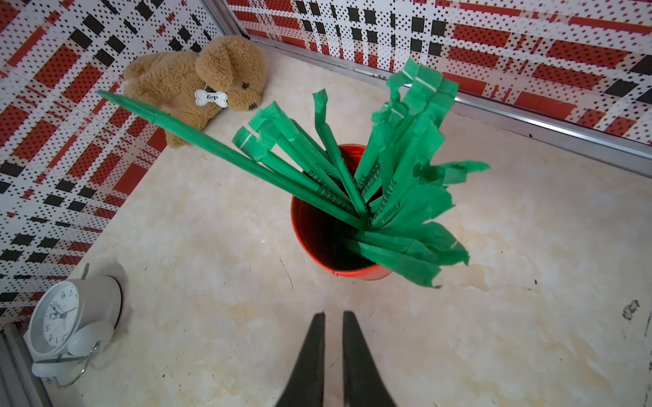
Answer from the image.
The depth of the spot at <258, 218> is 38.1 cm.
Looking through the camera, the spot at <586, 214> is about 27.2 cm away.
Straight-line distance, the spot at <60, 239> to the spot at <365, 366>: 67.8 cm.
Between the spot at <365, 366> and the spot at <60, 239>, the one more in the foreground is the spot at <365, 366>.
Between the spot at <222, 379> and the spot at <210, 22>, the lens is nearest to the spot at <222, 379>.
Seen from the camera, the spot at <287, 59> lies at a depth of 47.7 cm.
